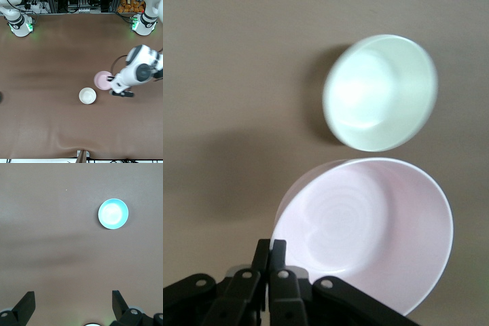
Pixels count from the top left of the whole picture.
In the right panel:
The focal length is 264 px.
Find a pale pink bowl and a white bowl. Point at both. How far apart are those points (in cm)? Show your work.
Pale pink bowl: pixel (370, 228), depth ~ 19.8 cm
White bowl: pixel (380, 91), depth ~ 29.1 cm
Difference across the image ~ 13.5 cm
Depth difference = 29.1 - 19.8 = 9.3 cm
Total distance = sqrt(difference across the image**2 + depth difference**2) = sqrt(13.5**2 + 9.3**2) = 16.4 cm
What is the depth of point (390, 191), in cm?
18.9
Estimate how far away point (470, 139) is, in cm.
34.7
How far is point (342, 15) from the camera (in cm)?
27.1
